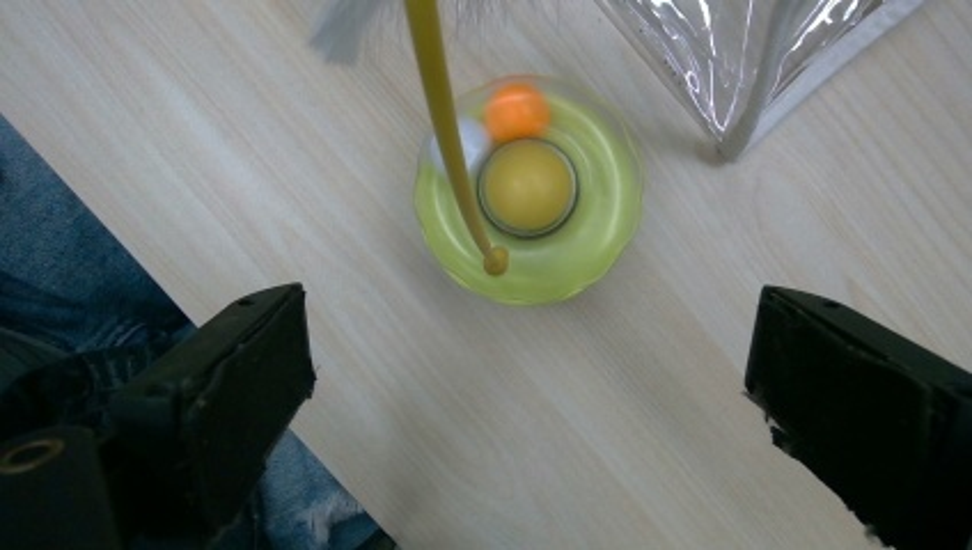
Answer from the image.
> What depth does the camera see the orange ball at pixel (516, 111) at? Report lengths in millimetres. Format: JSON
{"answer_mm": 181}
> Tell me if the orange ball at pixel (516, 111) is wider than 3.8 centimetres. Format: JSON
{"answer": false}
